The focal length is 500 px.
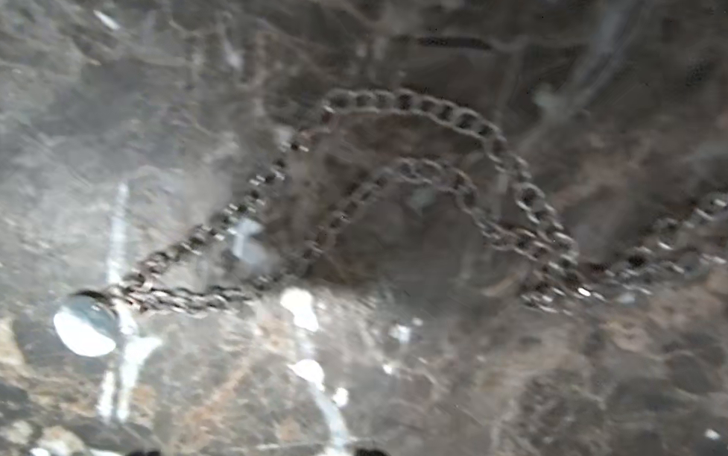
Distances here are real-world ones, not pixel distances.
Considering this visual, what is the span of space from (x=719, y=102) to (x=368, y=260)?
8.5cm

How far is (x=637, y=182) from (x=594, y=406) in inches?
2.32

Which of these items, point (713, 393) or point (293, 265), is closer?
point (293, 265)

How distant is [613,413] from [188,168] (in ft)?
0.43

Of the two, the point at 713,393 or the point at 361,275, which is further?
the point at 713,393

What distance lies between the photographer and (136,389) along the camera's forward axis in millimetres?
140

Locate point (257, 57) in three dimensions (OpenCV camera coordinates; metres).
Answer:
(-0.025, -0.038, 0.114)

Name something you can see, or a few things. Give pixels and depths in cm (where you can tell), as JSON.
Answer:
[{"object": "jewelry chain", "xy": [419, 170]}, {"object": "small round pendant", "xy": [84, 333], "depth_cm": 13.1}]

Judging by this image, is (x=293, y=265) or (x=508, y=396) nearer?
(x=293, y=265)

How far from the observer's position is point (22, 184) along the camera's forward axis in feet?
0.38

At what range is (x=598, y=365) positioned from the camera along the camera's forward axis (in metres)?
0.15

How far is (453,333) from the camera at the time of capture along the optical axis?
0.477ft

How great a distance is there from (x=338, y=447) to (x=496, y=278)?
0.06m

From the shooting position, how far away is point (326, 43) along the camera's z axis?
0.378 ft

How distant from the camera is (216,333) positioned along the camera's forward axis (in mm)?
137

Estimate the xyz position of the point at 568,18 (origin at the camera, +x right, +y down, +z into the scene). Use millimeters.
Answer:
(44, -44, 121)

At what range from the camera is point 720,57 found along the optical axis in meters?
0.13

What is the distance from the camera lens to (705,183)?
0.456 feet
